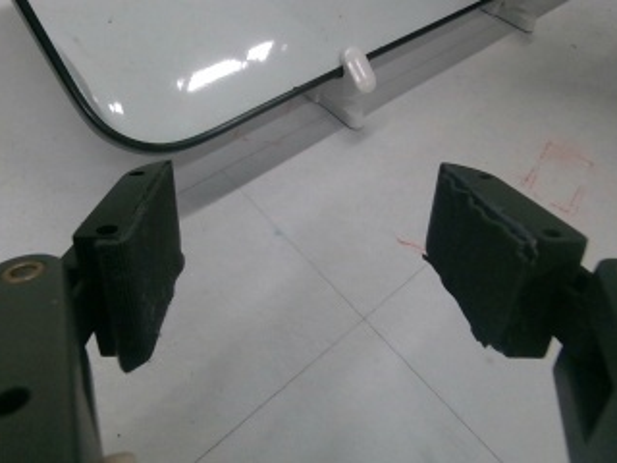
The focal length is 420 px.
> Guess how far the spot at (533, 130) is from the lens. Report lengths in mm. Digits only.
238
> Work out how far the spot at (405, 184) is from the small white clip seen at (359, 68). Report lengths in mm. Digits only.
58
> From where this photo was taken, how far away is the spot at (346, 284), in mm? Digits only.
167
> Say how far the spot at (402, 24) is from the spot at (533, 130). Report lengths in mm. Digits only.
93
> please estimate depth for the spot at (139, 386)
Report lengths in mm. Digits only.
134
